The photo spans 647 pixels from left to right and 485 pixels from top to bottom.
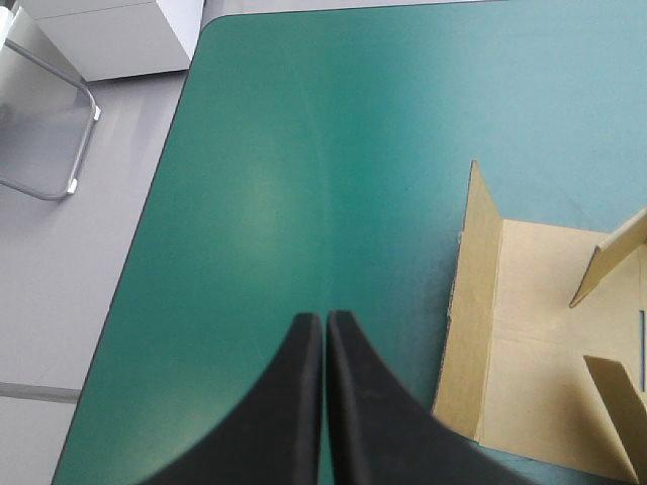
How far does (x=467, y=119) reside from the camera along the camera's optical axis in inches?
18.68

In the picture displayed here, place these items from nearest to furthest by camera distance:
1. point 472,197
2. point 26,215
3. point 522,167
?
point 472,197
point 522,167
point 26,215

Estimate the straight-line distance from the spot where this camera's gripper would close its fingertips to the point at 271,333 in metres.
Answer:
0.306

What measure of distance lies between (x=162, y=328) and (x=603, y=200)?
1.265 ft

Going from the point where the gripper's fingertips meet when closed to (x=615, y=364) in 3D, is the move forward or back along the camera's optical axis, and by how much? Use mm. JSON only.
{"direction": "forward", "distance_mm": 172}

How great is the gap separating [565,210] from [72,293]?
156.0 centimetres

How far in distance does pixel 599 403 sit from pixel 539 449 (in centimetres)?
5.3

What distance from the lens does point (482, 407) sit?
1.179 feet

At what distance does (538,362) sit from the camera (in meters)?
0.366

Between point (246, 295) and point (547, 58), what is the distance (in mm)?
366

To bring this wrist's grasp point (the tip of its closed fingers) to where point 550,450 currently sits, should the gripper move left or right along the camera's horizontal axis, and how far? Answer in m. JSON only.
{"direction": "right", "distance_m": 0.154}

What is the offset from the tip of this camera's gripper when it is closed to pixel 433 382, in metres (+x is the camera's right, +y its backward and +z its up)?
(0.083, -0.256, -0.092)

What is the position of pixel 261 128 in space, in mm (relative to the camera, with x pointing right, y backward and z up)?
(-60, -516, 92)

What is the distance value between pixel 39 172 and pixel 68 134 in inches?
6.95

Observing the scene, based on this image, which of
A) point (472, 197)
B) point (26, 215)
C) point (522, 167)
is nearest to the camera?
point (472, 197)

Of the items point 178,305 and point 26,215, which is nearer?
point 178,305

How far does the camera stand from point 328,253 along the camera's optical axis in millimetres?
439

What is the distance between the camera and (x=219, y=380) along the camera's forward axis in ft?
1.334

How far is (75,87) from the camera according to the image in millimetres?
2038

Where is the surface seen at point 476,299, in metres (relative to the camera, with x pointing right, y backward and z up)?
(0.105, -0.335, -0.055)

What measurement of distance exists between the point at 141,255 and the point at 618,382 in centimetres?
39.1

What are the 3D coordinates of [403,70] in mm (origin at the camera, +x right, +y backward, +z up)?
(87, -516, 152)

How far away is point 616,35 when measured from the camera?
0.486 m

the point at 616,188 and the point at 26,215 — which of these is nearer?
the point at 616,188

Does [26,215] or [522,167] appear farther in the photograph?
[26,215]

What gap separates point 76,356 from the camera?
1.499 metres

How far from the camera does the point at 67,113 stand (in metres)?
1.982
